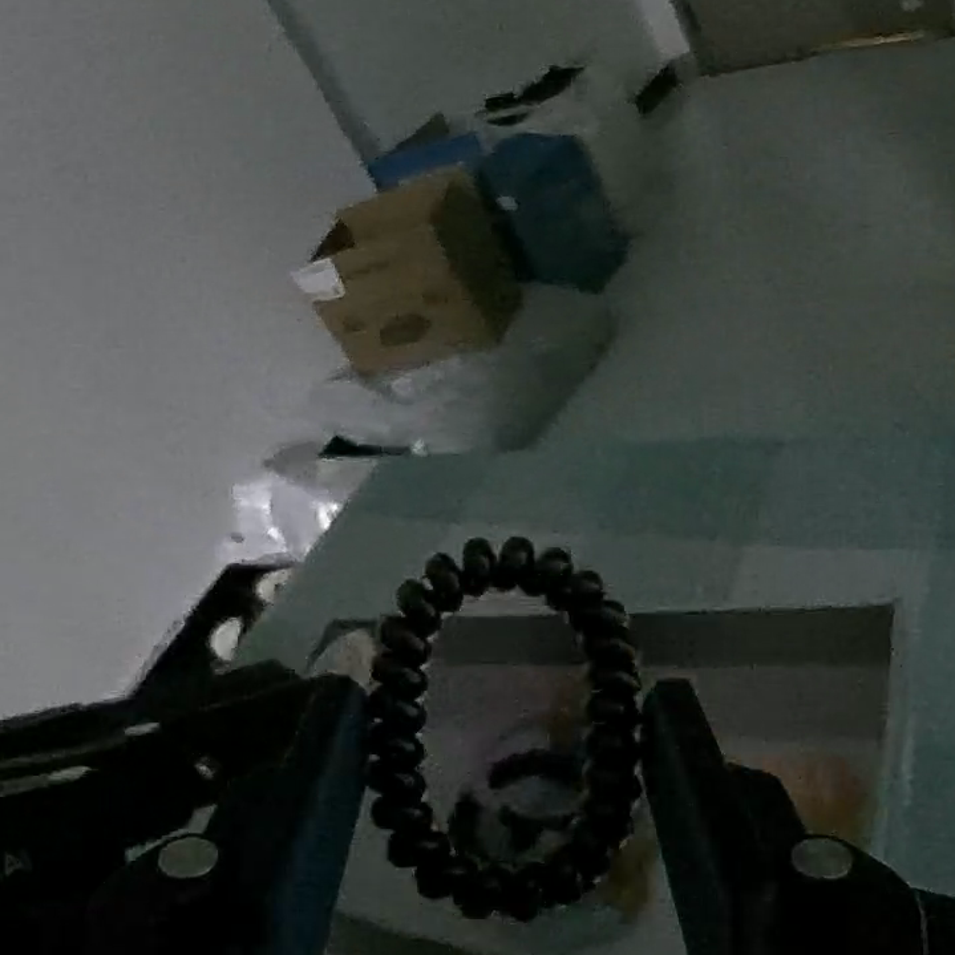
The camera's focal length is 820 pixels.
Query: width of the cardboard box near (408, 280)?
A. 28.6 cm
B. 19.7 cm
Result: A.
Query: From this vantage point, how far off is the plastic bag near (482, 400)?
A. 67.7 cm
B. 183.4 cm
C. 41.1 cm
D. 111.4 cm
Result: D.
